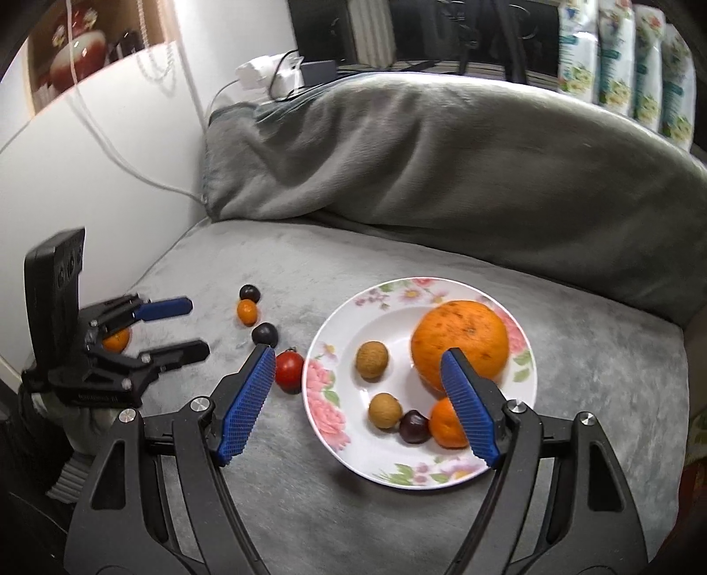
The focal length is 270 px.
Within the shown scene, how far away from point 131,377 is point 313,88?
339mm

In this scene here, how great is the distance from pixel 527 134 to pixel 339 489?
320 millimetres

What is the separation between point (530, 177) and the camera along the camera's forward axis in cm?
20.0

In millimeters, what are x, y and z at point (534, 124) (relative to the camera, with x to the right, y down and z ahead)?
(153, -133, 167)

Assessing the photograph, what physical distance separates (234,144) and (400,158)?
292mm

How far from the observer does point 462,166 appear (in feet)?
0.754

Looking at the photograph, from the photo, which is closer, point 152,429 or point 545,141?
point 152,429

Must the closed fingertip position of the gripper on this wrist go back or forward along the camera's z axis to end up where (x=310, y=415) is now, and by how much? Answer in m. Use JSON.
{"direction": "forward", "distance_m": 0.042}

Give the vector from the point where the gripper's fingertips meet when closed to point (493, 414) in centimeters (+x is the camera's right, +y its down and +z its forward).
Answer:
(4.1, 0.5, -6.1)

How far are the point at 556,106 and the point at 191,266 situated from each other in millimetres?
506

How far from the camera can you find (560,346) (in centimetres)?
19.6

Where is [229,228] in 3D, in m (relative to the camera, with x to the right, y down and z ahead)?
(-0.221, -0.088, 0.434)

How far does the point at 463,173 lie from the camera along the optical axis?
0.235m

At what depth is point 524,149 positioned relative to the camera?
188 mm

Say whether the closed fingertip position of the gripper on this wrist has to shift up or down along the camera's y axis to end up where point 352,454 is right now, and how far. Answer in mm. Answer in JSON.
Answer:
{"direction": "down", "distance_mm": 78}

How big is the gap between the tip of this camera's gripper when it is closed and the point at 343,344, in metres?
0.097

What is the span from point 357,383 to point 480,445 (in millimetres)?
153

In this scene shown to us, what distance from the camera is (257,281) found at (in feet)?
1.074

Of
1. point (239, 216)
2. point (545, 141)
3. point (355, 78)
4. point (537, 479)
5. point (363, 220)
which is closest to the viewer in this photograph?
point (537, 479)

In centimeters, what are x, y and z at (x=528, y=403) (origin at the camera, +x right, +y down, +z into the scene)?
(12.1, 8.7, 14.9)

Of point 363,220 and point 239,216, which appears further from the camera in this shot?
point 239,216

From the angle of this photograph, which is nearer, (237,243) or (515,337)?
(515,337)

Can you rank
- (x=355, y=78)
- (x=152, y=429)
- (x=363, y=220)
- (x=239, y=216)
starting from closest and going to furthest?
(x=152, y=429) < (x=355, y=78) < (x=363, y=220) < (x=239, y=216)

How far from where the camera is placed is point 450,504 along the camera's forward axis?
0.426 ft

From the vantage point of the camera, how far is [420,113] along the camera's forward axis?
8.49 inches

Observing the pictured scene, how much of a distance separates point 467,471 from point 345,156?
31.9cm

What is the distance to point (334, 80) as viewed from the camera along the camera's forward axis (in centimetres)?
25.4
